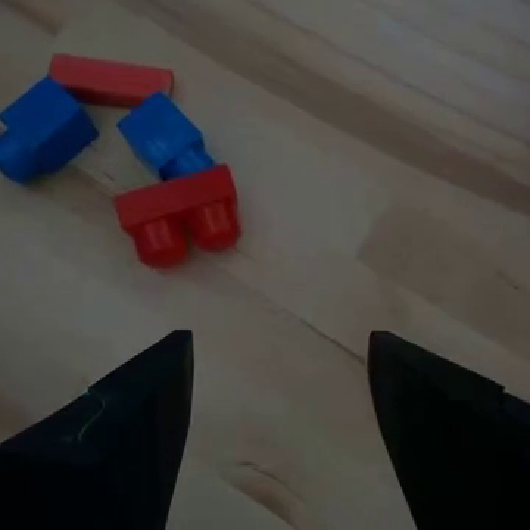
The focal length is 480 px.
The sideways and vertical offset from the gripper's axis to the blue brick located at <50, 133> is 4.6 inches to the left and 1.3 inches up.
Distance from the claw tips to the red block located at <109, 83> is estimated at 9.5 inches.
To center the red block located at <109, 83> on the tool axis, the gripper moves 3.6 inches to the left and 2.3 inches up.
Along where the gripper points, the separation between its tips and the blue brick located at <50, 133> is 7.1 inches.
